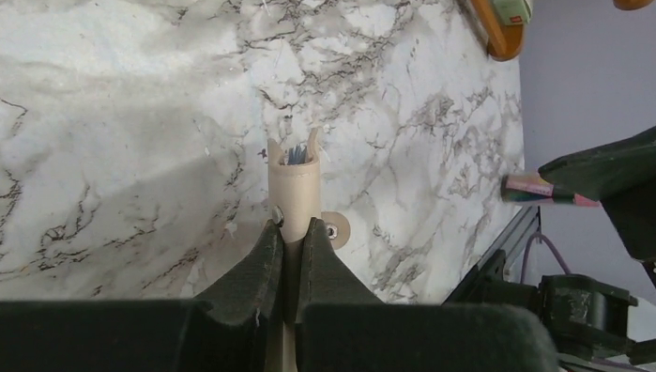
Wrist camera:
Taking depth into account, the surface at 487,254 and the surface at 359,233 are 0.314 m apart.
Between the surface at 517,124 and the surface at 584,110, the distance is 0.110 m.
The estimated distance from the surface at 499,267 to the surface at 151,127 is 0.534 m.
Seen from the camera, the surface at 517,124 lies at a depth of 0.666 m.
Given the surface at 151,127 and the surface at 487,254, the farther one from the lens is the surface at 487,254.
